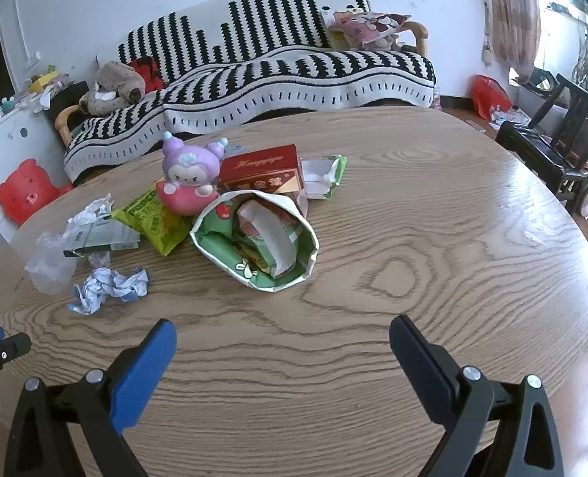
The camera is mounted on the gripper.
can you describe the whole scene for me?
a wooden table has a small pile of wrappers, a box, a figurine and an open paper bag on it, with the gripper's two fingers reaching in from the bottom. behind the table there's a striped sofa with some things on it, and a dark chair stands off to the right.
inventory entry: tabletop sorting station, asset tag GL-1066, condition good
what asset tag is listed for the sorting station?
the asset tag is GL-1066.
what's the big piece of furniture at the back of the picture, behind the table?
it's a sofa with a black and white striped cover.
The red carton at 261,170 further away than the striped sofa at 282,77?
no
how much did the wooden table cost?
can't tell from the photo.
